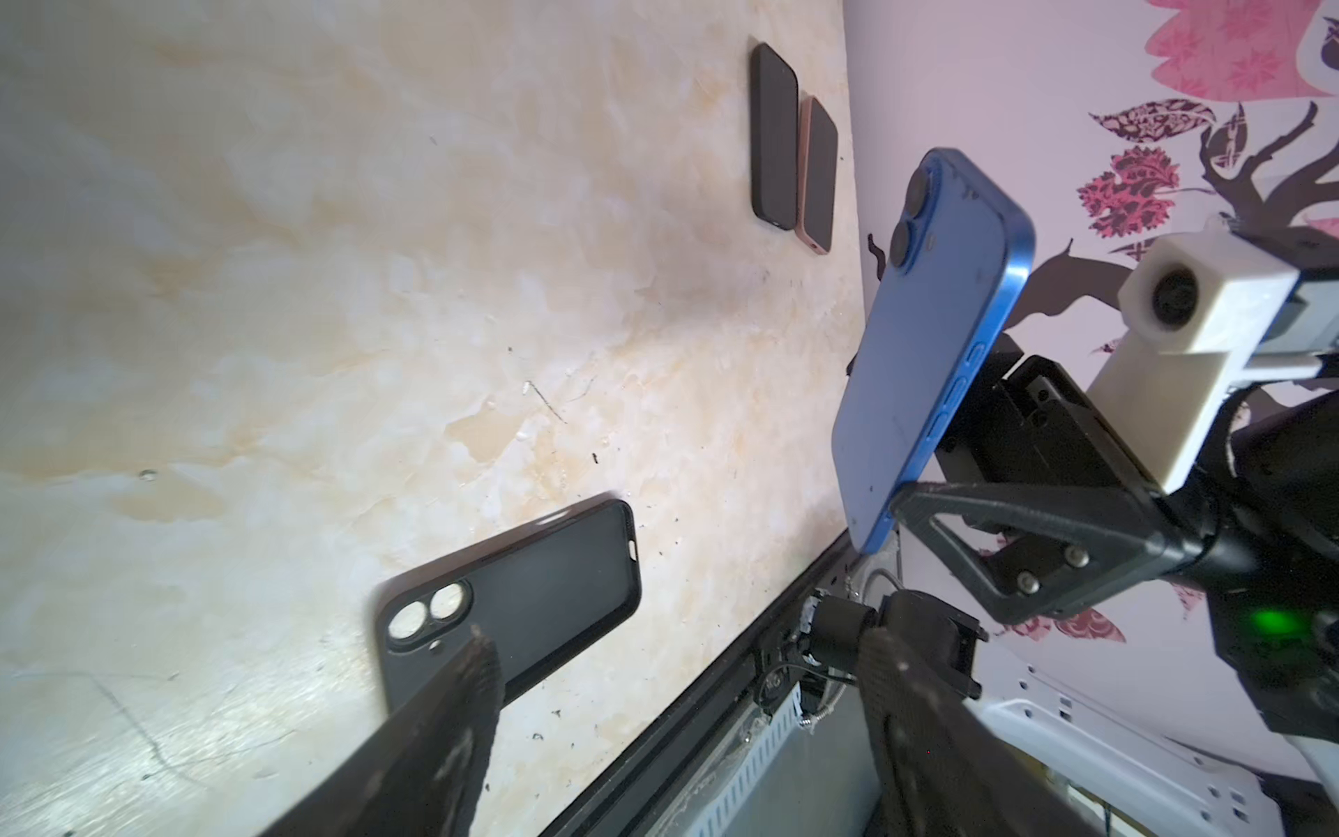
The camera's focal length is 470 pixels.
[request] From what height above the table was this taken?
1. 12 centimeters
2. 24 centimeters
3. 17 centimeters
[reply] 2.
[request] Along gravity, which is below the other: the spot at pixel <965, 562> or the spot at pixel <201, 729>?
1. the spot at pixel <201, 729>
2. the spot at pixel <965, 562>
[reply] 1.
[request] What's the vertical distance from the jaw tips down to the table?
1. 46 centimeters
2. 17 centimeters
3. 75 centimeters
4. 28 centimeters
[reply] 2.
